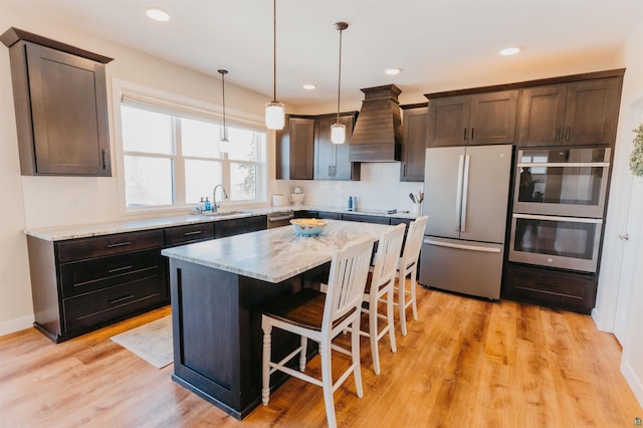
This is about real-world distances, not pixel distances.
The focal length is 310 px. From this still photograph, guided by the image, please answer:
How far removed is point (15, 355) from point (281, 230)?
218 centimetres

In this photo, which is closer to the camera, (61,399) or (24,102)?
(61,399)

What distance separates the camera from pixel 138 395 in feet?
6.35

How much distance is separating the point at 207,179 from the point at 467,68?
3560 millimetres

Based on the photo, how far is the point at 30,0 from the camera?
2354 millimetres

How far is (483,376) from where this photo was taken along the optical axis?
2195 millimetres

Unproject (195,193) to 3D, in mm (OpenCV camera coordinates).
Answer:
(-1680, -274, 4145)

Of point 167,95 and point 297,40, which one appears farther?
point 167,95

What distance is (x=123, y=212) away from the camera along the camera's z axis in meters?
3.29

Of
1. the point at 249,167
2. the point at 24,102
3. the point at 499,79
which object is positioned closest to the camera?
the point at 24,102

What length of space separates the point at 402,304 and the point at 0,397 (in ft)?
9.11

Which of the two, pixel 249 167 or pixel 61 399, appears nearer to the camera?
pixel 61 399

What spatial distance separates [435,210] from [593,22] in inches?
84.3

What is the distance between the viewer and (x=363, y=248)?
1743 mm

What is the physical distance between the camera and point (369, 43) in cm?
300

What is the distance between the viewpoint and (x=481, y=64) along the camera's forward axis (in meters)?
3.51

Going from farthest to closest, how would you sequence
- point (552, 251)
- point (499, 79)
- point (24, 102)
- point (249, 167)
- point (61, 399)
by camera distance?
point (249, 167) → point (499, 79) → point (552, 251) → point (24, 102) → point (61, 399)

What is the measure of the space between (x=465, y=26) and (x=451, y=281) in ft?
8.80

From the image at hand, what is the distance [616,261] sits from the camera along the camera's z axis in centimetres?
279

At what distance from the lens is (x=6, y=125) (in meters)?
2.53

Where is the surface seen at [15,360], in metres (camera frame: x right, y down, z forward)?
(-2.22, 1.06, 2.26)

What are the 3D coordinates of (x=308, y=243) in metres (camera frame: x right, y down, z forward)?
(-0.09, 0.22, 2.28)

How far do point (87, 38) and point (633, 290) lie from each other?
497cm
